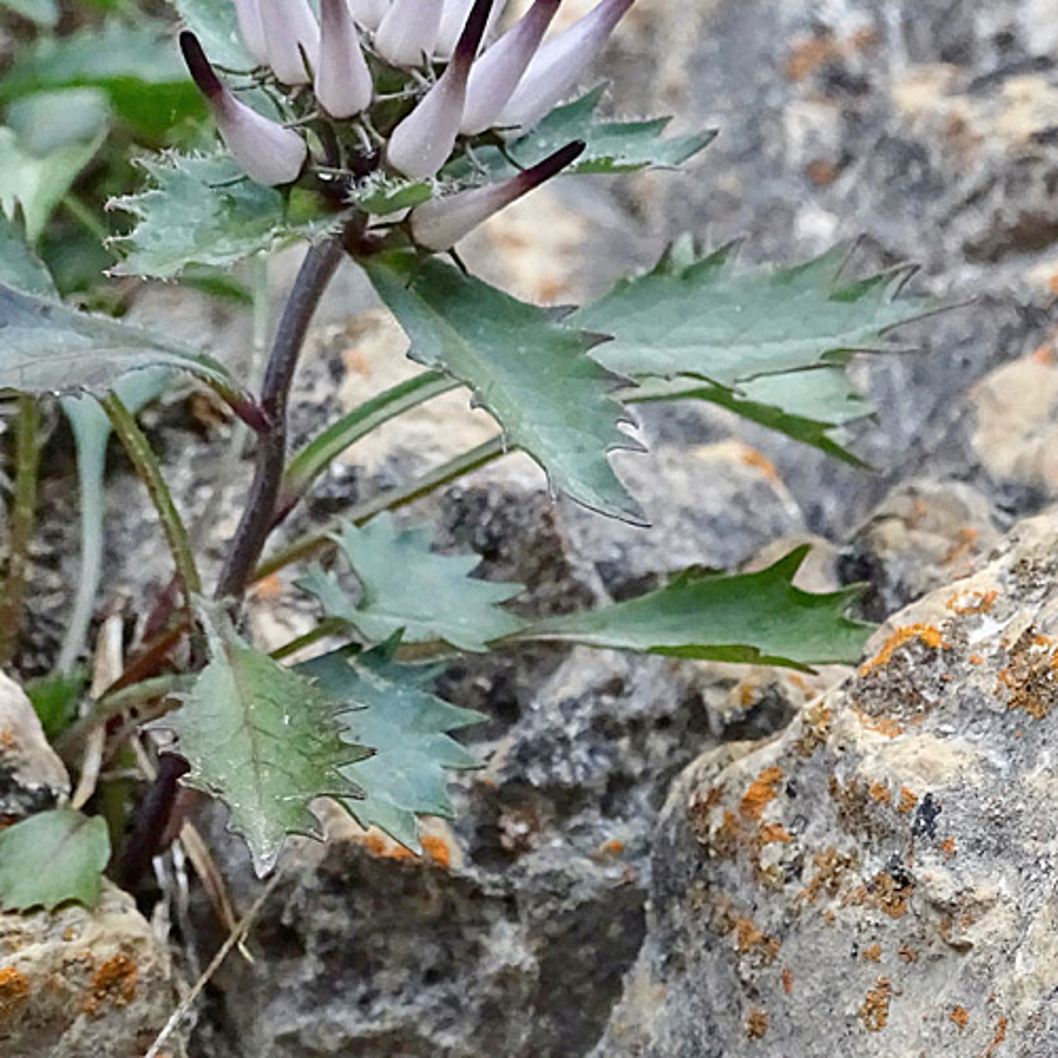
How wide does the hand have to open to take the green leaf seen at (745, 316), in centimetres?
approx. 1.3 cm
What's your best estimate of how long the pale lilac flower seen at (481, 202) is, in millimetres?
approx. 16 mm
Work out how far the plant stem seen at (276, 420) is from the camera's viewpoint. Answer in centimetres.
approx. 18.9 cm
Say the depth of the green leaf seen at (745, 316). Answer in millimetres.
approx. 198 mm
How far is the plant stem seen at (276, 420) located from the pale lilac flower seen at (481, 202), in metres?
approx. 0.033 m
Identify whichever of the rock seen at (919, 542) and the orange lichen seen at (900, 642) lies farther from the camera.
the rock
